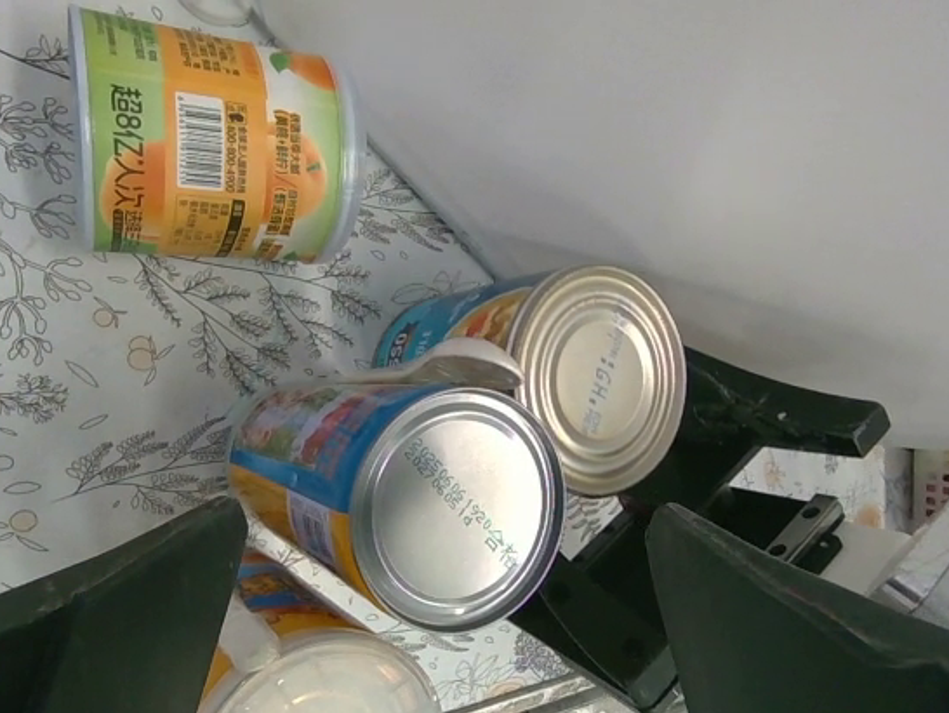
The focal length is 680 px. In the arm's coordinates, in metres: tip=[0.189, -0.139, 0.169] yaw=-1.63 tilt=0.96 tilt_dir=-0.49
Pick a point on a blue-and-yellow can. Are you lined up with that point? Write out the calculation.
Blue-and-yellow can: pixel (418, 505)
Where the gripper would land if lowered straight down: (396, 498)
Error right in the image ~ 0.006 m
Error up in the image ~ -0.002 m
Image right, in the arm's axes = (cos(yaw), sin(yaw)) = (cos(-1.63), sin(-1.63)) = (-0.059, -0.998)
Image up, in the arm's axes = (-sin(yaw), cos(yaw)) = (0.998, -0.059)
Move = error right * image right + error up * image up = 0.006 * (-0.059, -0.998) + (-0.002) * (0.998, -0.059) = (-0.002, -0.006) m
New position = tip + move = (0.189, -0.139) + (-0.002, -0.006) = (0.187, -0.145) m
Length of the move = sqrt((-0.002)**2 + (-0.006)**2) = 0.006 m
Lined up (within 0.02 m)? 0.006 < 0.02, so yes
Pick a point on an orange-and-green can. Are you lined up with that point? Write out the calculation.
Orange-and-green can: pixel (216, 157)
Where the gripper would land if lowered straight down: (396, 498)
Error right in the image ~ -0.028 m
Error up in the image ~ 0.100 m
Image right, in the arm's axes = (cos(yaw), sin(yaw)) = (cos(-1.63), sin(-1.63)) = (-0.059, -0.998)
Image up, in the arm's axes = (-sin(yaw), cos(yaw)) = (0.998, -0.059)
Move = error right * image right + error up * image up = -0.028 * (-0.059, -0.998) + 0.100 * (0.998, -0.059) = (0.101, 0.022) m
New position = tip + move = (0.189, -0.139) + (0.101, 0.022) = (0.290, -0.117) m
Length of the move = sqrt(0.101**2 + 0.022**2) = 0.103 m
Lined up (within 0.02 m)? 0.103 >= 0.02, so no
